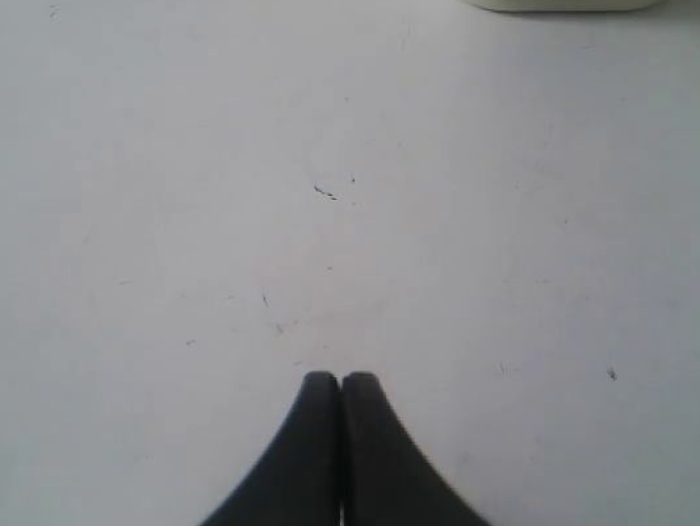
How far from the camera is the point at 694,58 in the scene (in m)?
0.418

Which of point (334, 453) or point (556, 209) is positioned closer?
point (334, 453)

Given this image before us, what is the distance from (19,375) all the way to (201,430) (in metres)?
0.083

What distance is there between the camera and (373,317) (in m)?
0.285

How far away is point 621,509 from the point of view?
0.761 ft

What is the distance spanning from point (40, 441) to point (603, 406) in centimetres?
21.3

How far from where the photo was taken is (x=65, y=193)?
339 mm

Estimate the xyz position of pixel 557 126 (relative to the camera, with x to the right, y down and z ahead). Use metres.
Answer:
(0.119, -0.078, 0.376)

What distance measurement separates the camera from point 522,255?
31.2 centimetres

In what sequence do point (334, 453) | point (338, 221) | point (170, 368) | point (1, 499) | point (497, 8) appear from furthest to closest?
point (497, 8) > point (338, 221) > point (170, 368) > point (1, 499) > point (334, 453)

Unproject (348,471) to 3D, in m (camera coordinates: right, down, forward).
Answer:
(0.000, 0.028, 0.089)

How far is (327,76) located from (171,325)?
0.205 meters

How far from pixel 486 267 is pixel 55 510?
20.3cm

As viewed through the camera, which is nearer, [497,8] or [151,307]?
[151,307]

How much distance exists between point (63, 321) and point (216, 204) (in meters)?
0.095

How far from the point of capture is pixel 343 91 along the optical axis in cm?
40.0

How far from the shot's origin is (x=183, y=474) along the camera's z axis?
235 mm

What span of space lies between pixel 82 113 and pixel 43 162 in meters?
0.045

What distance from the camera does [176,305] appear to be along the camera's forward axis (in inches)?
11.32

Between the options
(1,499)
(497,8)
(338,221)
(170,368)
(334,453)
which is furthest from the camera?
(497,8)

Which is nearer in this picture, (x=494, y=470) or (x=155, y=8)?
(x=494, y=470)

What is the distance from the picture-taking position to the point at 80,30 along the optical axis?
0.441 m

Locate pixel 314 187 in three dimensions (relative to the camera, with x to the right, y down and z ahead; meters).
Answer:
(-0.019, -0.040, 0.344)
